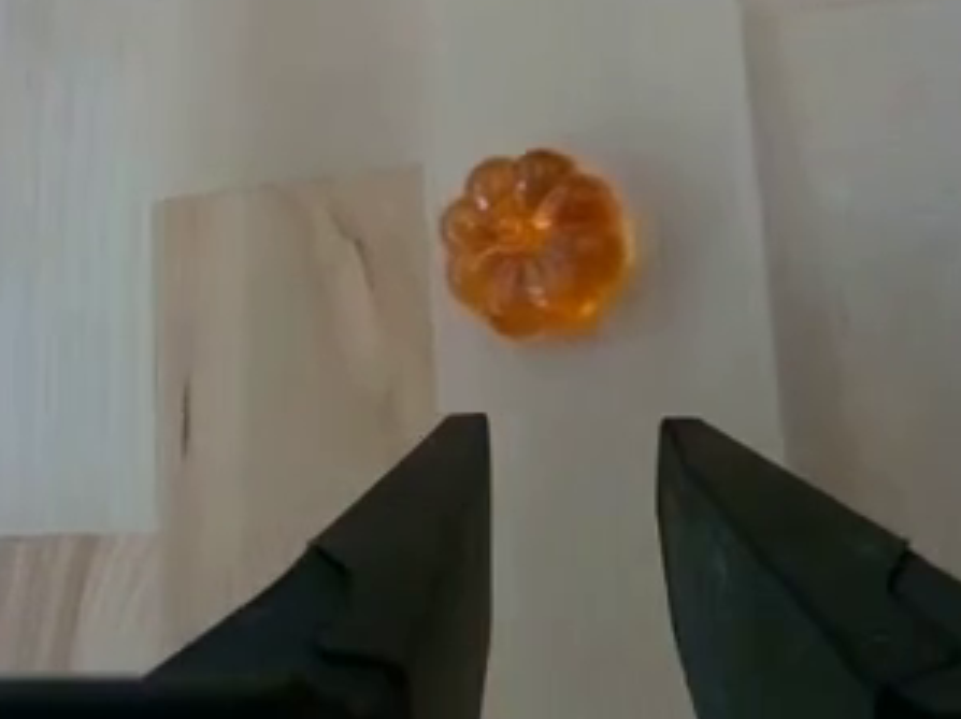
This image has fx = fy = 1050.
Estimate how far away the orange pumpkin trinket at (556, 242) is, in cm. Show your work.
Actual span ~ 2.3 cm
Opposite edges: (445, 254), (631, 235)
Apparent span = sqrt((631 - 445)**2 + (254 - 235)**2) = 187 px
Distance from the camera = focal length * actual span / apparent span = 1050 * 2.3 / 187 = 12.9 cm
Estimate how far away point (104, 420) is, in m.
0.152
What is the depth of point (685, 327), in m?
0.129
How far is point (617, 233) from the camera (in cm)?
12.6
